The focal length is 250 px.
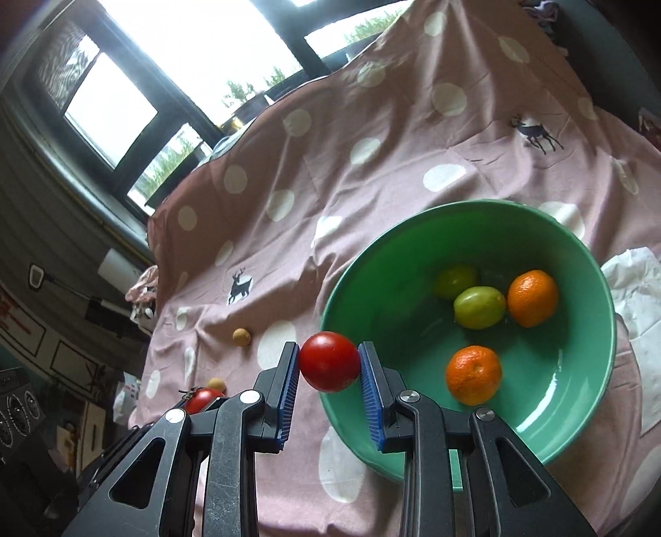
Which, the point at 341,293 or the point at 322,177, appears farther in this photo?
the point at 322,177

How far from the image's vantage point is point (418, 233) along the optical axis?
0.21 m

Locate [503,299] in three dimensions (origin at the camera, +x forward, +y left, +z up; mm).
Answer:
(167, -137, -13)

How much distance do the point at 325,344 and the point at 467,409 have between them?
13.4cm

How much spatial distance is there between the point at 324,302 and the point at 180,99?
1185 mm

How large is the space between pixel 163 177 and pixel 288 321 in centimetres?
131.6

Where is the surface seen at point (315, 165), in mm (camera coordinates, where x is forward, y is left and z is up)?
(465, 28, 232)

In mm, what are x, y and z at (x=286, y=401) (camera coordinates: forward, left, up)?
(83, 15, -42)

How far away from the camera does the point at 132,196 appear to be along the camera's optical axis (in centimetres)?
109.0

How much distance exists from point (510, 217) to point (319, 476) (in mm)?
268

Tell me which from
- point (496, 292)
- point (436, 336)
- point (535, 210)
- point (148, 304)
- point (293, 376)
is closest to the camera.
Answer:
point (293, 376)

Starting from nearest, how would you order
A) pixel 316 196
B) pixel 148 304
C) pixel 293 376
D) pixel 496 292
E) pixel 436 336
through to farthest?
pixel 293 376, pixel 496 292, pixel 436 336, pixel 316 196, pixel 148 304

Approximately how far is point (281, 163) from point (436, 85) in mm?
359

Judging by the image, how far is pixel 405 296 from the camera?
23.3cm

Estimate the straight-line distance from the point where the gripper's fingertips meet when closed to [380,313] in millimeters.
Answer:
110

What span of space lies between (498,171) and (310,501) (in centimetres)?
44.1

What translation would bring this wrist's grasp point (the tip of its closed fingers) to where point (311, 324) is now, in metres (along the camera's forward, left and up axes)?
(0.171, 0.022, -0.012)

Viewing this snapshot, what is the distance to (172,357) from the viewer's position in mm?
448

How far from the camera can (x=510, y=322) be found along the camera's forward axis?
0.17 m

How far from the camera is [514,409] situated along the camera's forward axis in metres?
0.13

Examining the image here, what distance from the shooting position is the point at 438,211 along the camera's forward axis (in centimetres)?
19.1

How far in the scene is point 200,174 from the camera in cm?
54.3

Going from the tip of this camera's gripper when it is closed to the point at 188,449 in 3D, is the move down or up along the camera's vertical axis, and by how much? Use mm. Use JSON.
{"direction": "down", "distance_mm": 18}

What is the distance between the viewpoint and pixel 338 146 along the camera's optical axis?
0.45 metres

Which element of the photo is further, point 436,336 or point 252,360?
point 252,360

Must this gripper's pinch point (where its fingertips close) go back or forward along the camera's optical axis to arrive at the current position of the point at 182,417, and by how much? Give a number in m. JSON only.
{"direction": "back", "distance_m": 0.066}
